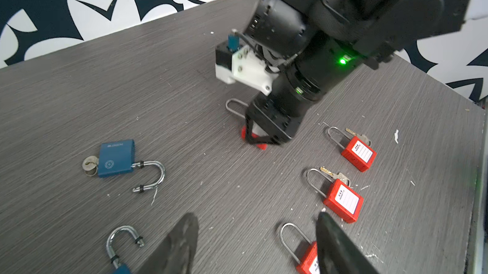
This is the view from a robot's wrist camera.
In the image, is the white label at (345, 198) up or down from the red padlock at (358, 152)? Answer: down
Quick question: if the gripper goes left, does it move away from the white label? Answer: yes
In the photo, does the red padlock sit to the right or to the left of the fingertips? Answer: right
